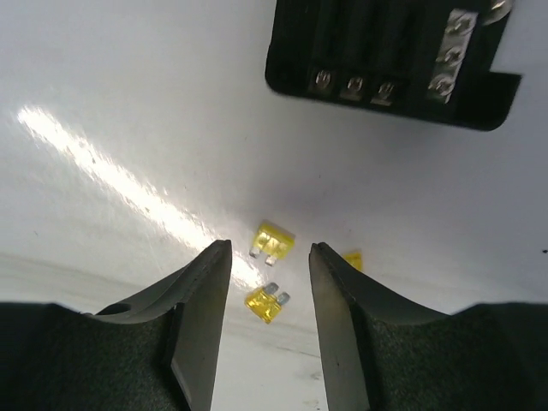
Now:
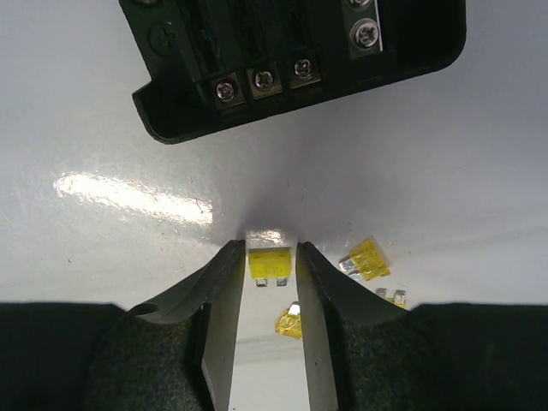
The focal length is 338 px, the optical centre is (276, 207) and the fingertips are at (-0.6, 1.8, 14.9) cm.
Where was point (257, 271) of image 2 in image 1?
[257, 241]
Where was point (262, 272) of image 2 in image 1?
[260, 245]
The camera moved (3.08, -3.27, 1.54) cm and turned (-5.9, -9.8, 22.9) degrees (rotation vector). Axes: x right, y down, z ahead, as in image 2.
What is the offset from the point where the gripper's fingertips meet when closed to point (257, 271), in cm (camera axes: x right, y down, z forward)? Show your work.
Match in image 1: (257, 241)
Lens distortion: small
Corrected for the turn = (257, 241) rotated by (5.9, 9.8, -22.9) degrees = (321, 200)
Disparity in y = 200 - 271 = -71 px
Pixels from centre = 200 - 207 = -7 px
Depth = (focal length × move down - pixels from centre × move ahead) / disparity = (338 × (-3.27) - (-7) × 1.54) / (-71) = (-1105.26 - (-10.78)) / (-71) = -1094.48 / (-71) = 15.4 cm
Right of the camera = (x - centre x) × depth / focal length = (257 - 276) × 15.4 / 338 = -0.9 cm
Down from the camera = (y - centre y) × depth / focal length = (271 - 207) × 15.4 / 338 = 2.9 cm
Offset = (right, down, depth) - fingertips = (-0.9, 2.9, 15.4) - (-0.6, 1.8, 14.9) = (-0.3, 1.1, 0.5) cm
Between the fingers? maybe
